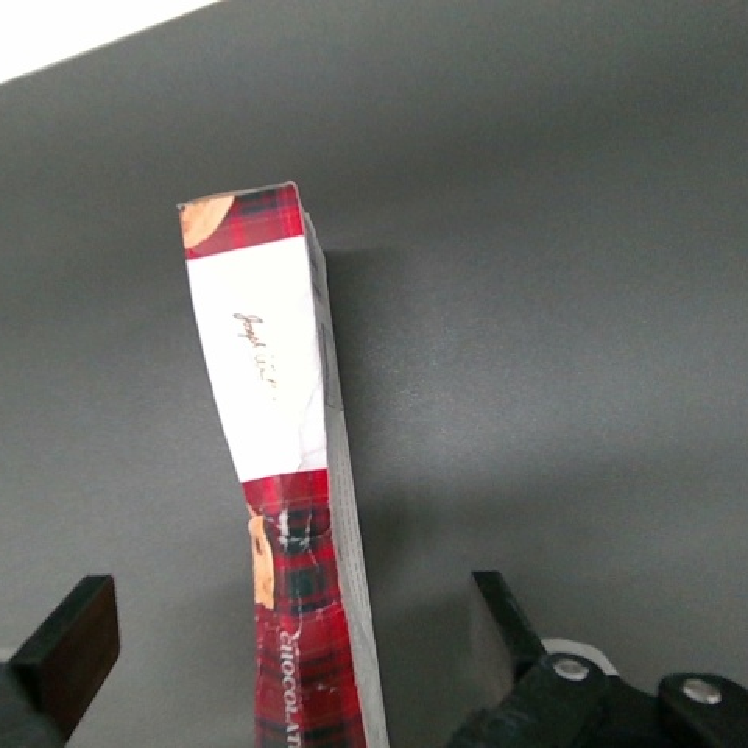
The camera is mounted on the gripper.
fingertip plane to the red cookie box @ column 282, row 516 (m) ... 0.021
